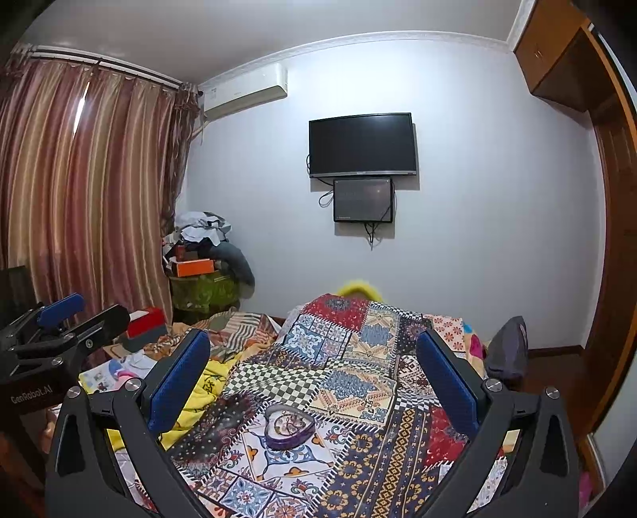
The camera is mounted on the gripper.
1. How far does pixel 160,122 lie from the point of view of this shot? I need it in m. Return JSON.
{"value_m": 1.67}
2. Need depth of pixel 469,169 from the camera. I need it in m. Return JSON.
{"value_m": 1.28}
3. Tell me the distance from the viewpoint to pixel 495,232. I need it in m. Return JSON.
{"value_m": 1.27}
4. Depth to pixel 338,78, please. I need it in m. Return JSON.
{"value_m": 1.48}
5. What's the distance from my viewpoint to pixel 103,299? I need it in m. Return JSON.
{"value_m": 1.31}
